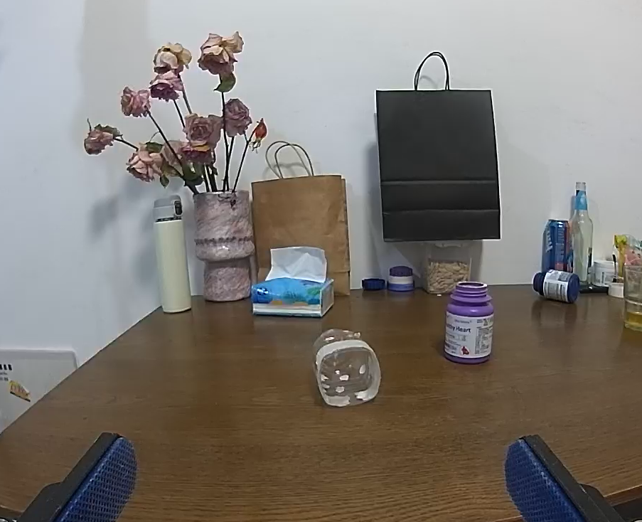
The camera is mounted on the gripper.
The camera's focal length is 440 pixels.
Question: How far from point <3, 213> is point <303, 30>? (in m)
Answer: ~0.97 metres.

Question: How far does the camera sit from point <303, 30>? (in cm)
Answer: ~96 centimetres.

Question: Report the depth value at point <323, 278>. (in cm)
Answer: ~83 centimetres.

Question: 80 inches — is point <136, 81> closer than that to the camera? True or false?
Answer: True.

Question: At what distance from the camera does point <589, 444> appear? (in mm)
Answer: ~321 millimetres.

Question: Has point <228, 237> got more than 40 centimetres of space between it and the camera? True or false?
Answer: True.

